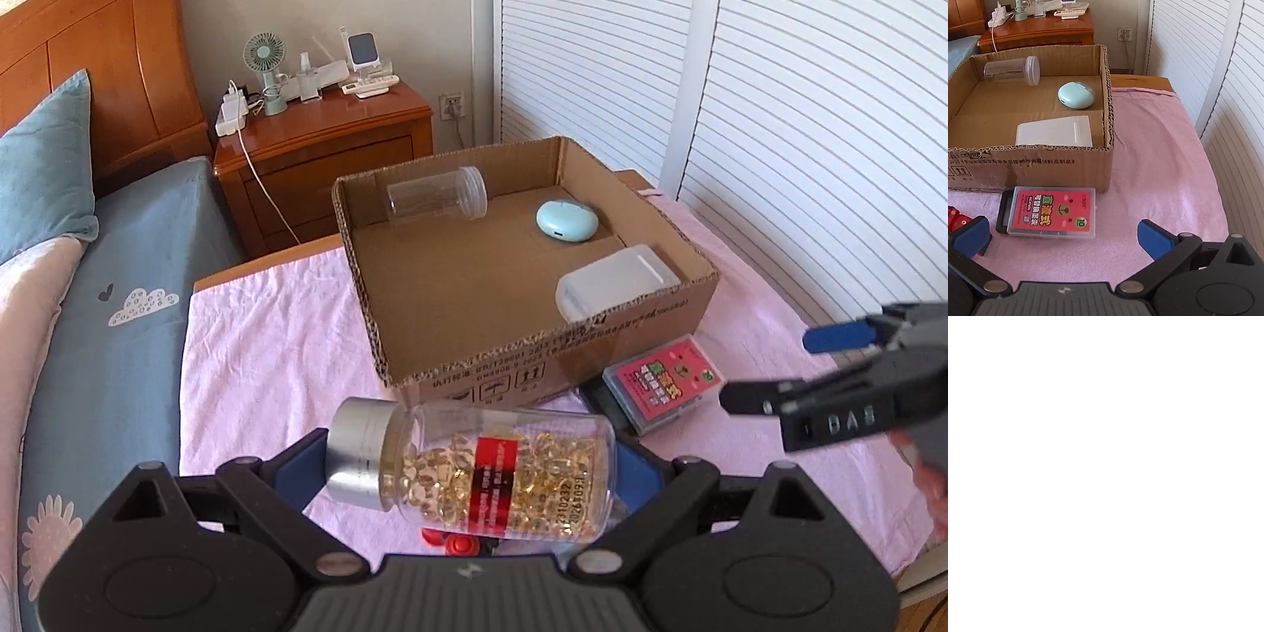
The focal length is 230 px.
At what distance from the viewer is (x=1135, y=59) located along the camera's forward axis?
1.314m

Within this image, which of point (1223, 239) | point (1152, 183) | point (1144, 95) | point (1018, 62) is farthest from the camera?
point (1144, 95)

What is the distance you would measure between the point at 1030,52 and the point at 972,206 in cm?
27.6

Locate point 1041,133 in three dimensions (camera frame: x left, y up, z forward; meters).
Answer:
(0.070, 0.027, 0.245)

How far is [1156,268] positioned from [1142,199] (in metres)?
0.193

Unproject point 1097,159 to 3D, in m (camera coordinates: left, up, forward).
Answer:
(0.008, -0.002, 0.212)

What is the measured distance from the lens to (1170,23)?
85.2 cm

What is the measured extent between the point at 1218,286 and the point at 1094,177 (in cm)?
18.7

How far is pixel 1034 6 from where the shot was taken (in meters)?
0.872

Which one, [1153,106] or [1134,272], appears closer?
[1134,272]

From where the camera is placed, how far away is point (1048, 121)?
25.8cm

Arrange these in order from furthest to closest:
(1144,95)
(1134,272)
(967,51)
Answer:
(967,51), (1144,95), (1134,272)

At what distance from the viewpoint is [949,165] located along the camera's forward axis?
20.9 cm

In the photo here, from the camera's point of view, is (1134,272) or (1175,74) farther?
(1175,74)

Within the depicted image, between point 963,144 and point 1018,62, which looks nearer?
point 963,144

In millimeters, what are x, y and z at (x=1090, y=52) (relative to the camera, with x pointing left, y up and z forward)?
(21, 185, 372)

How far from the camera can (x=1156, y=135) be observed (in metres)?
0.326

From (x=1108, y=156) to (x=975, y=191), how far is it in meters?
0.174

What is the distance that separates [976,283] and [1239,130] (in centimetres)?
54.9

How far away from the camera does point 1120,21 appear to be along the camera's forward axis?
1134mm

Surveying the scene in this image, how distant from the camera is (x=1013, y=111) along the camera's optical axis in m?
0.330

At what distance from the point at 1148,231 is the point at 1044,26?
3.063ft

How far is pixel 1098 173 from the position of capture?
0.228 meters
